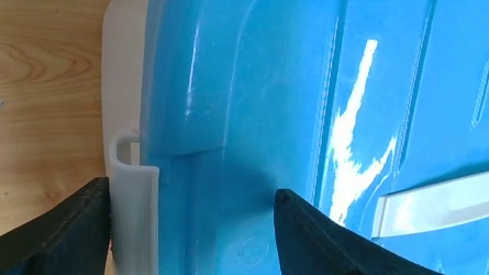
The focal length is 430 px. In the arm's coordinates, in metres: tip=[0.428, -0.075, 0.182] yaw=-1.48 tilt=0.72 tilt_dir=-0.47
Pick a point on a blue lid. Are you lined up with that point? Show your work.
Blue lid: at (342, 56)
Going straight down, the gripper lands at: (194, 193)
Offset right in the picture ≈ 0.046 m
Offset up in the picture ≈ 0.047 m
Picture right, in the arm's axes = (cos(yaw), sin(yaw)) = (cos(-1.48), sin(-1.48)) = (0.091, -0.996)
Picture up, in the arm's axes = (-sin(yaw), cos(yaw)) = (0.996, 0.091)
Move = offset right × picture right + offset up × picture up = 0.046 × (0.091, -0.996) + 0.047 × (0.996, 0.091) = (0.051, -0.042) m
New position = tip + move = (0.428, -0.075) + (0.051, -0.042) = (0.479, -0.117) m
Length of the move = √(0.051² + (-0.042)²) = 0.066 m
Lined up (within 0.02 m)? 0.066 ≥ 0.02, so no
